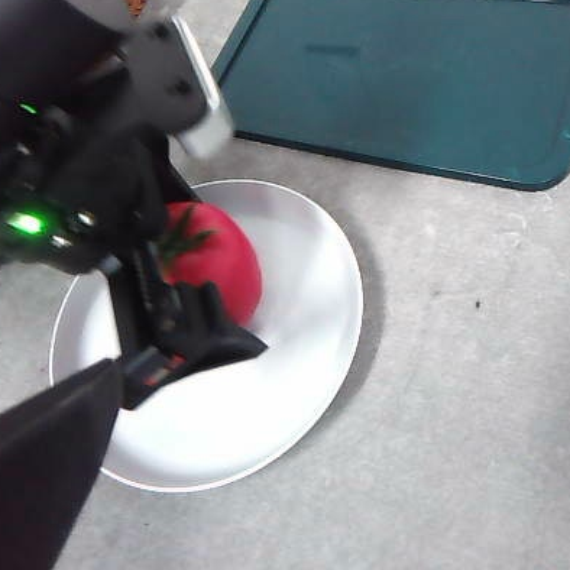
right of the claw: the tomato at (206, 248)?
no
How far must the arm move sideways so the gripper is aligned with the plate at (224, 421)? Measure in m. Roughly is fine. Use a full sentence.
The side offset from the fingertips to the plate at (224, 421) works out to 0.07 meters left.
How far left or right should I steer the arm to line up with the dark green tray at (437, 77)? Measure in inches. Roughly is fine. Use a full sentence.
The lateral shift required before the jaws line up with the dark green tray at (437, 77) is 2 inches right.
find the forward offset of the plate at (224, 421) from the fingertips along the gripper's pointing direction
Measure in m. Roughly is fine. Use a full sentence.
Only counting the approach direction, the plate at (224, 421) is forward of the fingertip plane by 0.19 meters.
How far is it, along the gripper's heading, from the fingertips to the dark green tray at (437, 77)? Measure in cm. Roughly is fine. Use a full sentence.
Moving straight along its axis, the tool tip reaches the level of the dark green tray at (437, 77) after 35 centimeters.
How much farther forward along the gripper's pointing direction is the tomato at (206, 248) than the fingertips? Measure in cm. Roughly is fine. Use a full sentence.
Looking down the gripper's axis, the fingertips are behind the tomato at (206, 248) by 19 centimeters.
